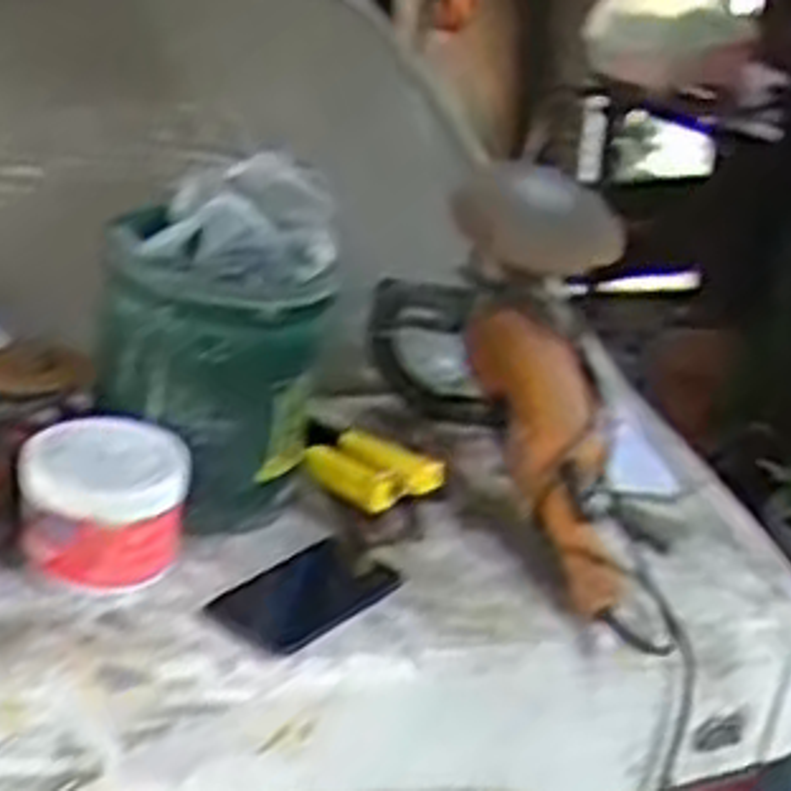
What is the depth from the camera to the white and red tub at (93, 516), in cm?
104.3
